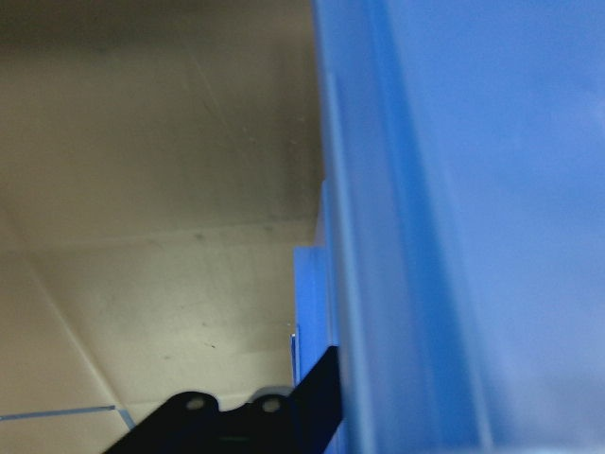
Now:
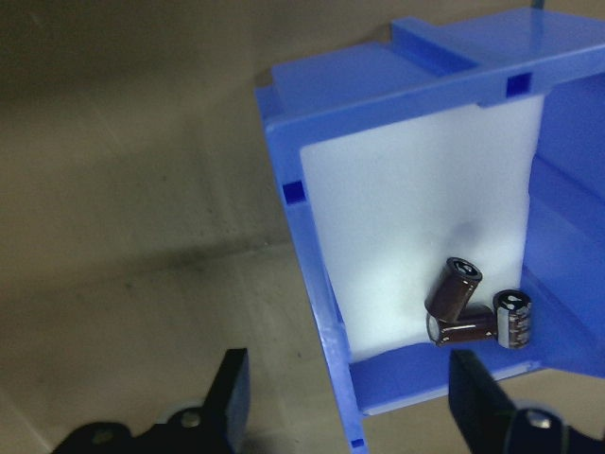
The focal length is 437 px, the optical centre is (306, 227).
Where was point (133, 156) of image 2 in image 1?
[228, 117]
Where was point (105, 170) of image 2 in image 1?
[199, 128]
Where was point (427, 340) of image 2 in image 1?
hidden
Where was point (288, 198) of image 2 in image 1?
moved
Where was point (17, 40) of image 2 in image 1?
out of view
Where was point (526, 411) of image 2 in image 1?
on the gripper
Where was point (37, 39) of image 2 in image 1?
out of view
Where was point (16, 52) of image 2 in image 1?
out of view
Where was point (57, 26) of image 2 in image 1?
out of view
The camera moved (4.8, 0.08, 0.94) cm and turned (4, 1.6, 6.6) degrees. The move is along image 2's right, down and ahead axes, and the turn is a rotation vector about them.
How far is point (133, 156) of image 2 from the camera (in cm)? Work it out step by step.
Same point in image 1: (228, 117)
Lens distortion: small
Corrected for the turn = (228, 117) rotated by (-4, -1.6, -6.6) degrees = (206, 159)
Disparity in x = 206 - 133 = 73 px
Pixels from centre = 206 - 306 = -100 px
Depth = (focal length * move right - pixels from centre * move ahead) / disparity = (437 * 4.8 - (-100) * 0.94) / 73 = (2097.6 - (-94)) / 73 = 2191.6 / 73 = 30.0 cm
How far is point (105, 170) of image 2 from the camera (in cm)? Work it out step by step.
Same point in image 1: (199, 128)
Lens distortion: small
Corrected for the turn = (199, 128) rotated by (-4, -1.6, -6.6) degrees = (178, 172)
Disparity in x = 178 - 105 = 73 px
Pixels from centre = 178 - 306 = -128 px
Depth = (focal length * move right - pixels from centre * move ahead) / disparity = (437 * 4.8 - (-128) * 0.94) / 73 = (2097.6 - (-120.32)) / 73 = 2217.92 / 73 = 30.4 cm
